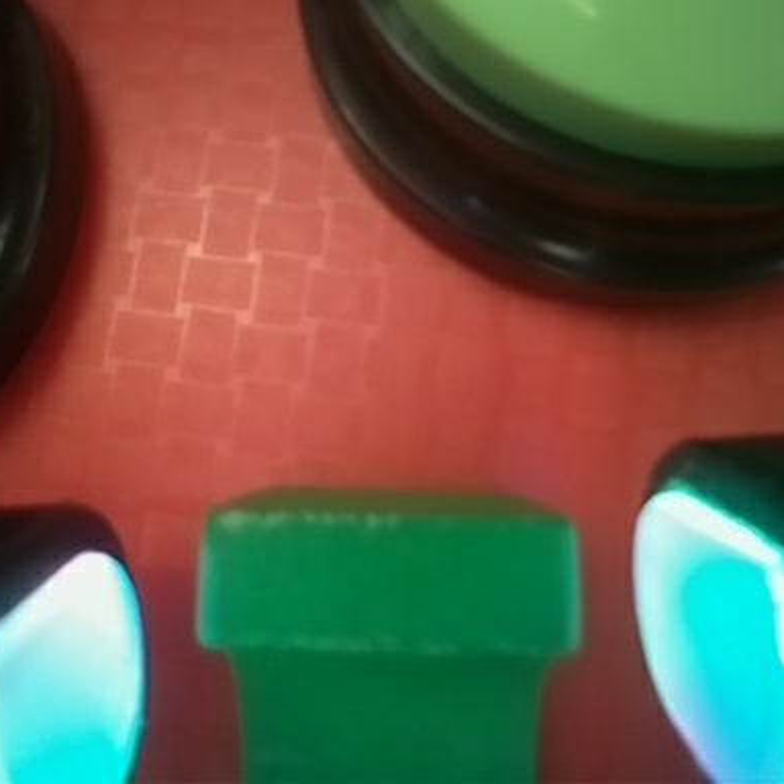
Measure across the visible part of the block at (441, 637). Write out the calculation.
Real size ~ 2.9 cm
Opposite edges: (199, 637), (580, 637)
Size in pixels = 580 - 199 = 381 px
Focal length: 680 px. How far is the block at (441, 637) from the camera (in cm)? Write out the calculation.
Distance = focal length * real size / size in pixels = 680 * 2.9 / 381 = 5.2 cm
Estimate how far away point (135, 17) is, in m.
0.095
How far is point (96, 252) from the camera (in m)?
0.087
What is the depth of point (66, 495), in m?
0.081
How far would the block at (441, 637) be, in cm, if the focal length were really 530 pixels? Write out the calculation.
Distance = focal length * real size / size in pixels = 530 * 2.9 / 381 = 4.0 cm
